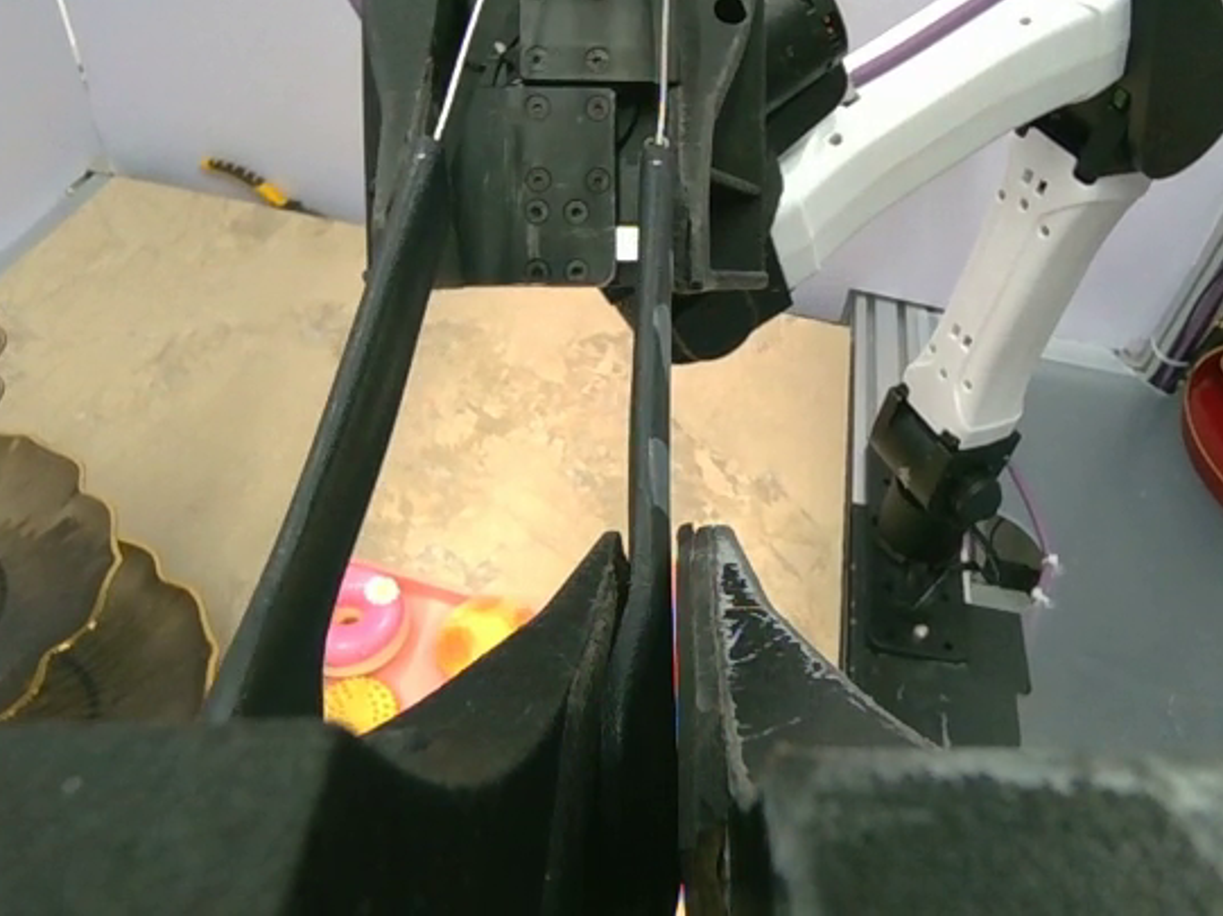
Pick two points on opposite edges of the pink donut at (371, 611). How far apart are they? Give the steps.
Actual size ≈ 6.4 cm
Edge pixels: (356, 675), (384, 573)
Apparent size = sqrt((384 - 356)^2 + (675 - 573)^2) = 106 px
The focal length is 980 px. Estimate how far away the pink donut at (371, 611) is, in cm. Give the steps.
Depth = focal length * actual size / apparent size = 980 * 6.4 / 106 = 59.2 cm
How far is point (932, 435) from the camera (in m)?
0.605
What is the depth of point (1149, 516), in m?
0.783
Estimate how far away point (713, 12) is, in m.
0.216
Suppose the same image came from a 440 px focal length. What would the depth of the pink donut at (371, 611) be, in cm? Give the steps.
Depth = focal length * actual size / apparent size = 440 * 6.4 / 106 = 26.6 cm
